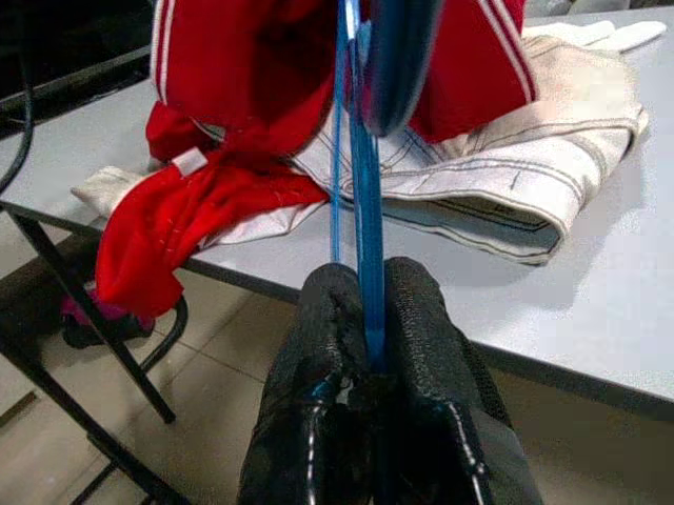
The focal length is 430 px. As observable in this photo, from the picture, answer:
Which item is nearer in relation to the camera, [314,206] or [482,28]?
[482,28]

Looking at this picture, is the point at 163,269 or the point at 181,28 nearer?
the point at 181,28

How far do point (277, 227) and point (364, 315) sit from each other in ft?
0.791

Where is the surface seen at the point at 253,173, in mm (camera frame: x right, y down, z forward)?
(-63, -55, 326)

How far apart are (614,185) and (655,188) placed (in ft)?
0.076

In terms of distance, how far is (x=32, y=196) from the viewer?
455mm

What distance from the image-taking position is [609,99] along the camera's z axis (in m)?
0.295

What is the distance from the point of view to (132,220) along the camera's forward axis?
12.87 inches

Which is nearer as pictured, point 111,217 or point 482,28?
point 482,28

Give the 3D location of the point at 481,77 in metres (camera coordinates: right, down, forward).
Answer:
(0.081, -0.094, 0.239)

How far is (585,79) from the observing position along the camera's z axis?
31.6 centimetres

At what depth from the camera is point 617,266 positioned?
0.753 ft

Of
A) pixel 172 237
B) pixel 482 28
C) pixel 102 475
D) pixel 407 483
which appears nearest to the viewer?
pixel 407 483

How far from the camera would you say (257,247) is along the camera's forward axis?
0.994ft

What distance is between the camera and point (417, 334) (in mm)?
67

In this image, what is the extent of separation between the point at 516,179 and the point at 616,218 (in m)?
0.079

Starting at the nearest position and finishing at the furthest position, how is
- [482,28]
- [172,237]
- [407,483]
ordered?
[407,483] < [482,28] < [172,237]

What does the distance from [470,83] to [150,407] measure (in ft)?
3.588

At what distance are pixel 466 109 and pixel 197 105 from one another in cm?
16.2

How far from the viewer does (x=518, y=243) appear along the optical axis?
240 millimetres

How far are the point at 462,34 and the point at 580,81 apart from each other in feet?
0.475

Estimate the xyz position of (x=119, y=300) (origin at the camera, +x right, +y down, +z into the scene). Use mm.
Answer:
(-151, 38, 297)

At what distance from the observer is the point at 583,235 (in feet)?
0.826
